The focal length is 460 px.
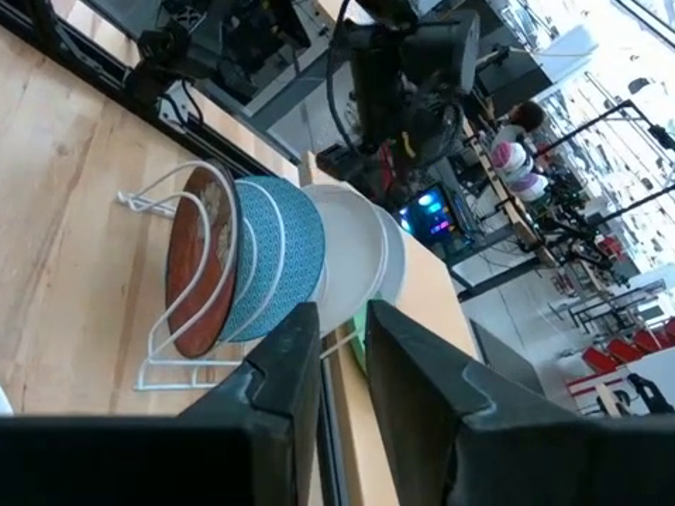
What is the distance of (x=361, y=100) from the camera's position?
519 mm

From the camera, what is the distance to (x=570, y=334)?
485.2 cm

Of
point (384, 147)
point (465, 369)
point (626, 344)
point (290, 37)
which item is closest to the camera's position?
point (465, 369)

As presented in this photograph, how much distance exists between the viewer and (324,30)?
251.8 centimetres

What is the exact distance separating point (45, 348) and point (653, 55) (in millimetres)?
5264

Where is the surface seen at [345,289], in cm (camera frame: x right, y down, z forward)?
(0.9, 4.7, 59.1)

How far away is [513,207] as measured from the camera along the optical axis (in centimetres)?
338.1

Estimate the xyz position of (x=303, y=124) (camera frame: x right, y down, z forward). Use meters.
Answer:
(-0.251, -0.930, 3.316)

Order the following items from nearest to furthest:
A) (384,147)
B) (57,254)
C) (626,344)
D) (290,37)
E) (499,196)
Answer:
(57,254)
(384,147)
(290,37)
(499,196)
(626,344)

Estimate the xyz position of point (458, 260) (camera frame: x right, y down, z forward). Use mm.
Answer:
(863, 50, 3405)

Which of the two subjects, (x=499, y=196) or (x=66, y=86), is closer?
(x=66, y=86)

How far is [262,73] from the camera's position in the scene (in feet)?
8.728

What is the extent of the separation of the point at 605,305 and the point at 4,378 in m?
5.293

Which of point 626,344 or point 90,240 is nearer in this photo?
point 90,240

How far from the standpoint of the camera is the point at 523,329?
490.2 centimetres

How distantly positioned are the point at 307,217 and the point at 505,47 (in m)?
4.076

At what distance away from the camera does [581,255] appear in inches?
151.78

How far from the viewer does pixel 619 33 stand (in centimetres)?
444.8

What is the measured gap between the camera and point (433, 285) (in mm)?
1459

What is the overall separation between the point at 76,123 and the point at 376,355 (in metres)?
0.628

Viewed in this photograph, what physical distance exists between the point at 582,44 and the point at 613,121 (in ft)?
3.688

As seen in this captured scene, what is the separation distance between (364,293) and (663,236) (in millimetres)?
4882

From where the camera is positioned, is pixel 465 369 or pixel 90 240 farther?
pixel 90 240
